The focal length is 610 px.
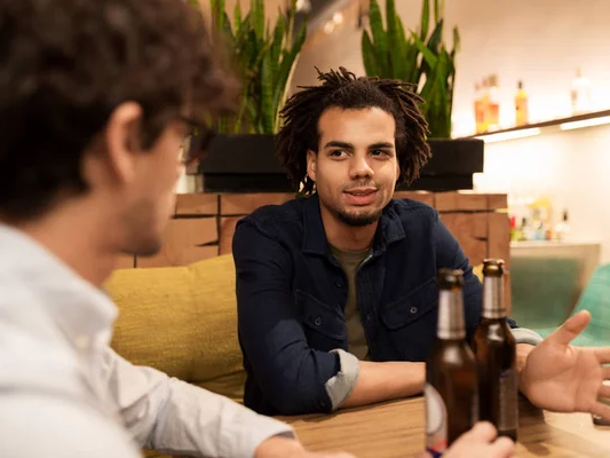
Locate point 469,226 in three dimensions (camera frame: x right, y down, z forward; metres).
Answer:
(0.62, -0.01, 2.29)

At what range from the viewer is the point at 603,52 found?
333cm

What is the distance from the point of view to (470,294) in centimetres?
140

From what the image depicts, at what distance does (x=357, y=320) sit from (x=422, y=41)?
58.4 inches

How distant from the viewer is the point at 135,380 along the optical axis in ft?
3.00

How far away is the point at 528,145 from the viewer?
13.2 ft

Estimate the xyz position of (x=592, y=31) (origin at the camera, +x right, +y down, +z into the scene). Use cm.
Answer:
(160, -110, 340)

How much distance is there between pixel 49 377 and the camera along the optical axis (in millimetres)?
426

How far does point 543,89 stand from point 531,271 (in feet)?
3.78

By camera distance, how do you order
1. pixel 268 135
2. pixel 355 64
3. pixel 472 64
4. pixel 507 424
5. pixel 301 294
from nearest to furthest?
pixel 507 424, pixel 301 294, pixel 268 135, pixel 472 64, pixel 355 64

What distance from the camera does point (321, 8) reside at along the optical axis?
5.97m

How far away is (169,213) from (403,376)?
0.67m

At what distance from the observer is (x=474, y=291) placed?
141 centimetres

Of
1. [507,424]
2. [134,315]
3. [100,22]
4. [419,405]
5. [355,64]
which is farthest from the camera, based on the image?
[355,64]

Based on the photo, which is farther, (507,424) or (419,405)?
(419,405)

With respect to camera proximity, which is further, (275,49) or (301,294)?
(275,49)

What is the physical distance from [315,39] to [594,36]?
3582 mm

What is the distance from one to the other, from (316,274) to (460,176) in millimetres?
1113

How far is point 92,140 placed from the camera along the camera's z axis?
0.53 m

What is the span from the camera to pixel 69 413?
42 cm

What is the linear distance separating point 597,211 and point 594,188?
0.45 feet

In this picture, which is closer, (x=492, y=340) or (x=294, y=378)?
(x=492, y=340)

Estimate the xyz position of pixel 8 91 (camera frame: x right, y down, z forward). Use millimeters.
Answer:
(-231, -107, 481)
